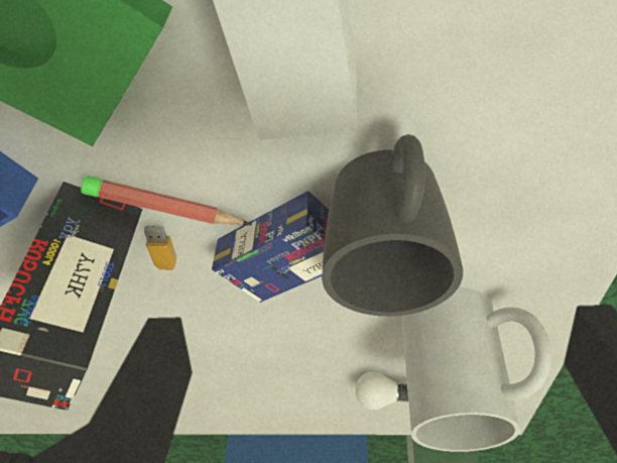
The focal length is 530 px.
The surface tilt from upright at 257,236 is 0 degrees.
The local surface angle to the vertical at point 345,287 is 2 degrees.
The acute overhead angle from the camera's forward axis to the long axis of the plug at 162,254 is 3 degrees.
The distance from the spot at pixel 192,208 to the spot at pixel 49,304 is 4 in.
